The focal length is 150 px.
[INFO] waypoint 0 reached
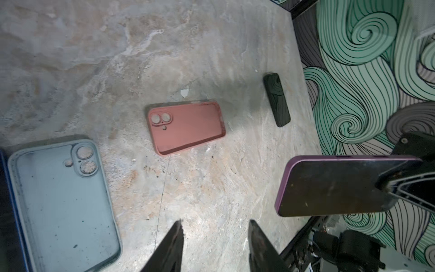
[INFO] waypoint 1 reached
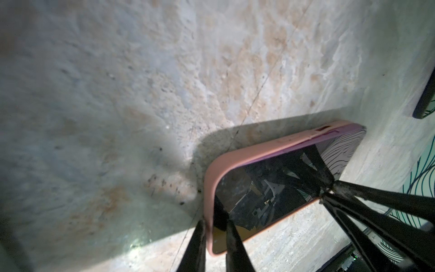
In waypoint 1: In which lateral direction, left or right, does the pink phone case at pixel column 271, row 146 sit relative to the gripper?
right
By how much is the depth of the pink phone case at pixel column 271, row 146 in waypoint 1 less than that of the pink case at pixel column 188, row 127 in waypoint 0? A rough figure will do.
8 inches
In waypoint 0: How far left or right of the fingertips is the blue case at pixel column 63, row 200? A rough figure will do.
7 inches to the left
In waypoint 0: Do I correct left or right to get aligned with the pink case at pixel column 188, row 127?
left
